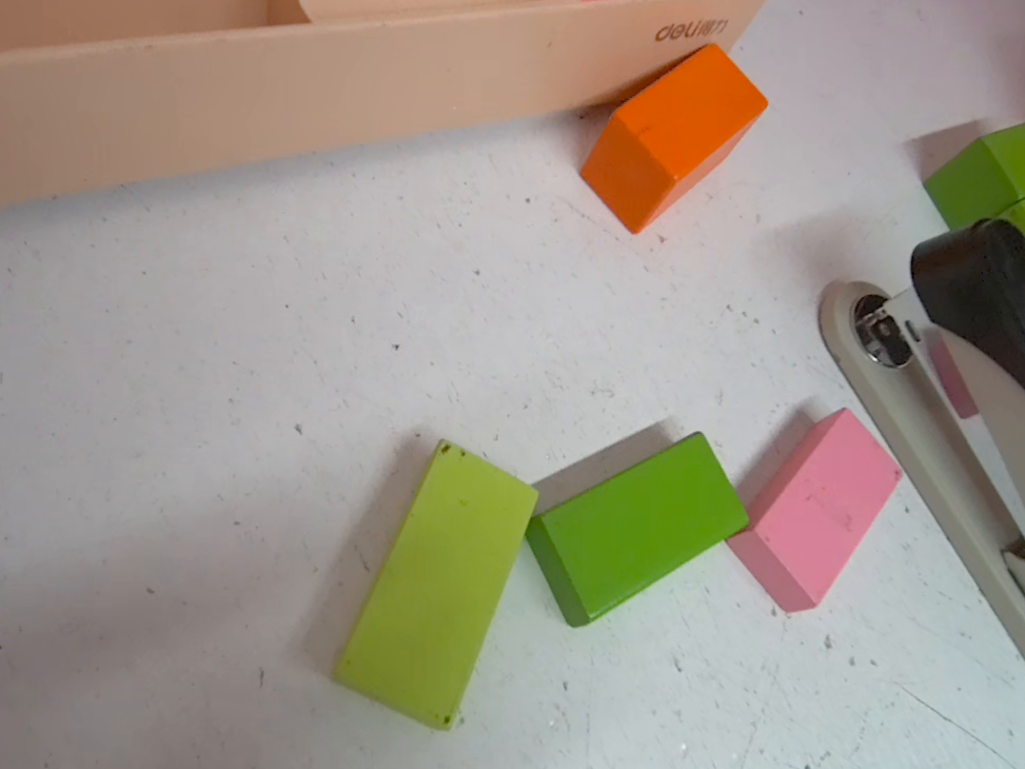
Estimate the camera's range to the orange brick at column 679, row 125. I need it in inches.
9.0

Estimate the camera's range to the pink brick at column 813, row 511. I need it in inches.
8.4

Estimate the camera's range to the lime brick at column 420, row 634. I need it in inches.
6.5

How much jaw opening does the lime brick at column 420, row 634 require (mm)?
28

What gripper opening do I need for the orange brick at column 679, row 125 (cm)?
3.2

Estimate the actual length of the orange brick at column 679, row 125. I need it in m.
0.064

